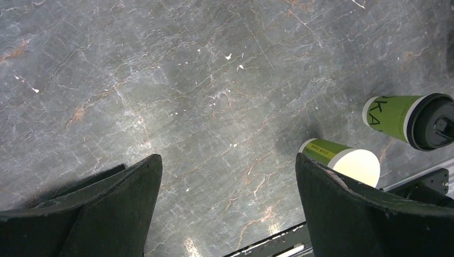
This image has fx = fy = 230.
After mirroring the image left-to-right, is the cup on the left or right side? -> left
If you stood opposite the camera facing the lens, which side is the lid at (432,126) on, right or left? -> left
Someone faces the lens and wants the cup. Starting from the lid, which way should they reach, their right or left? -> right
